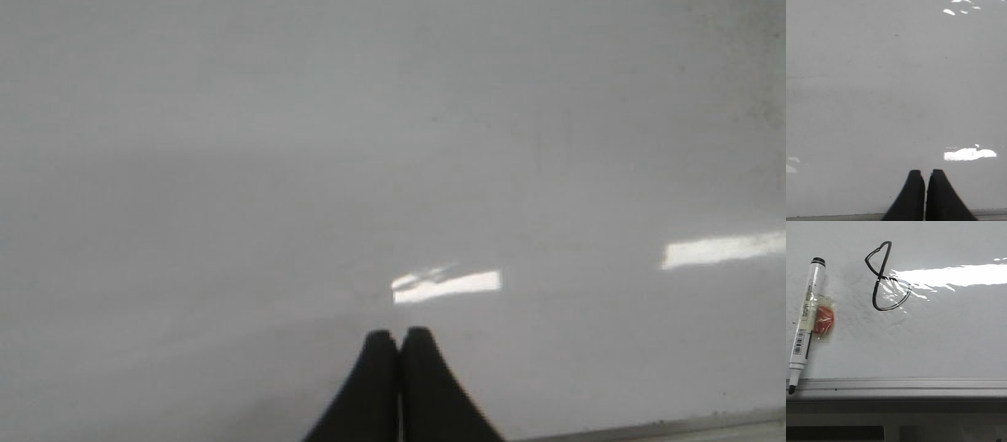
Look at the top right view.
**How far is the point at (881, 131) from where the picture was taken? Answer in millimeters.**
About 163 mm.

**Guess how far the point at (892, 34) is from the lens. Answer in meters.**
It's about 0.167 m away.

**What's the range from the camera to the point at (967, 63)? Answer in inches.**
6.3 in, roughly.

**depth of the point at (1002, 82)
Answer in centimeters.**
I'd estimate 15.7 cm.

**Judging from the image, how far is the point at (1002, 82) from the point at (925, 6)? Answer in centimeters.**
6.1 cm

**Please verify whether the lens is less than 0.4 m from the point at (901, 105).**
yes

